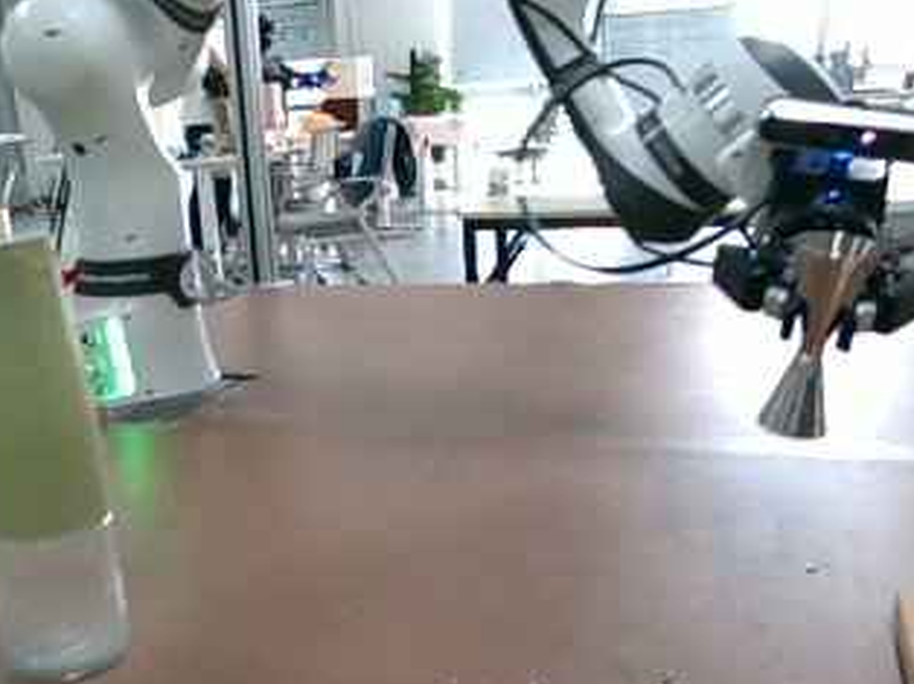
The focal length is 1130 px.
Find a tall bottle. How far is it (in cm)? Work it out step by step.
Pixel: (33, 438)
Edges: (4, 242), (70, 679)
Apparent size = √((70 - 4)² + (679 - 242)²) = 442 px
True size ≈ 23.5 cm
Depth = focal length × true size / apparent size = 1130 × 23.5 / 442 = 60.1 cm
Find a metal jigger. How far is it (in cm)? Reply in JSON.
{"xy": [836, 263], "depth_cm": 73.2}
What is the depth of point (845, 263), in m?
0.73
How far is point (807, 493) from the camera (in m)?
0.81
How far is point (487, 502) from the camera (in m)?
0.84
